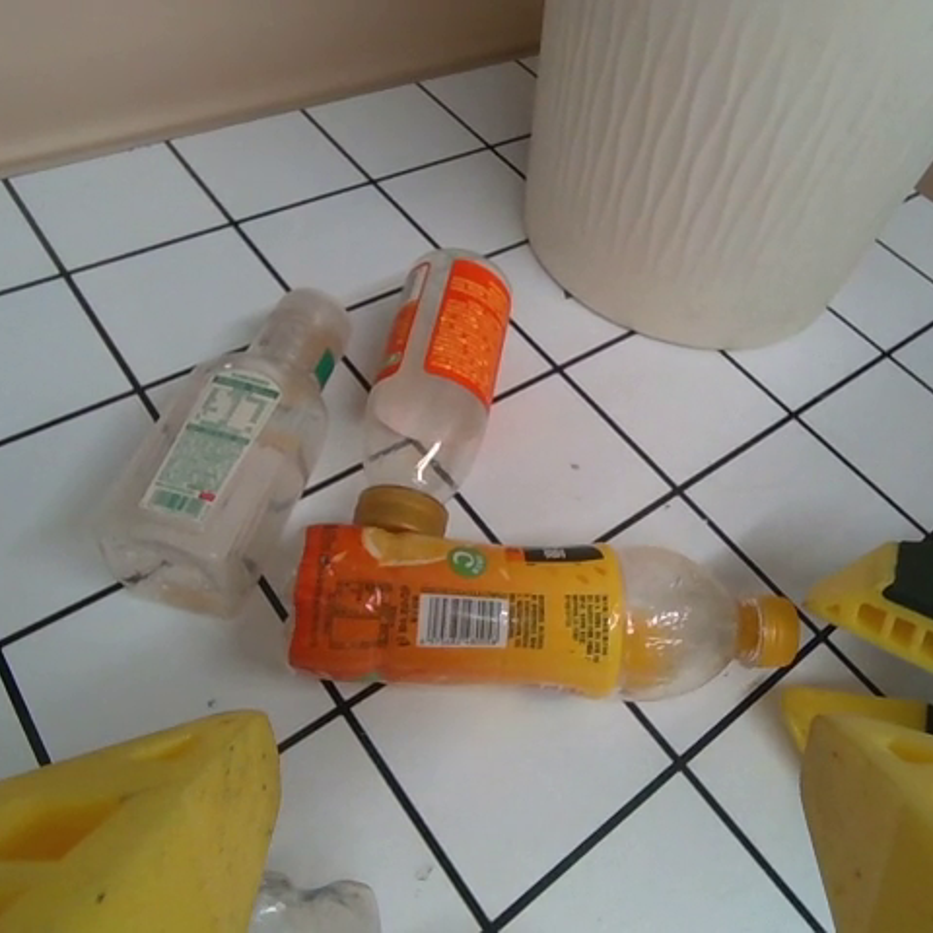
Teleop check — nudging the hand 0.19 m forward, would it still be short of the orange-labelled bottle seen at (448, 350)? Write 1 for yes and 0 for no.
1

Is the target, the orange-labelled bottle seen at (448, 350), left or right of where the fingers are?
Left!

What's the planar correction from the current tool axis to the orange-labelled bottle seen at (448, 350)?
0.041 m left; 0.037 m down

